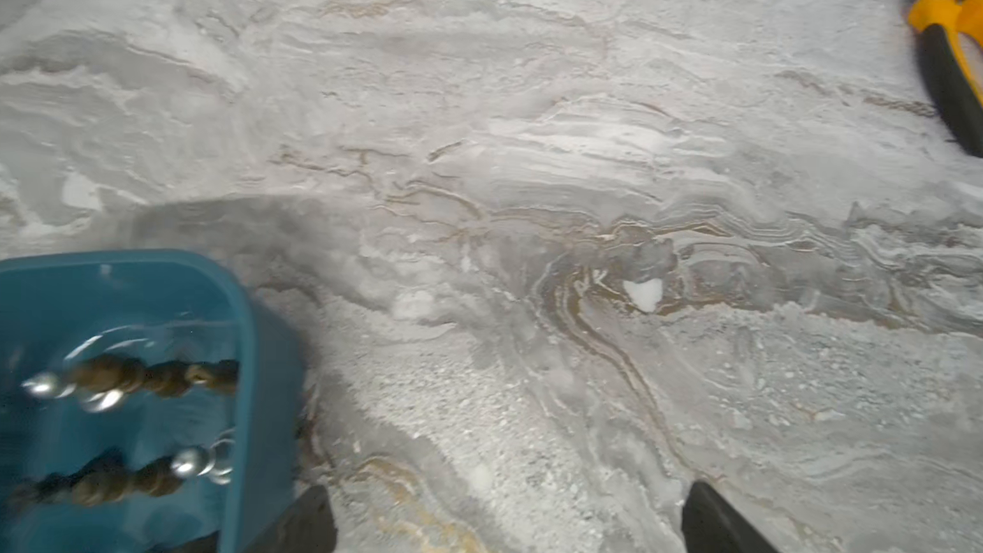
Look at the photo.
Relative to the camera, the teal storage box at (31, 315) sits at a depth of 21.5 cm.
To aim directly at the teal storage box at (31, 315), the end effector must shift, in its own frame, down.
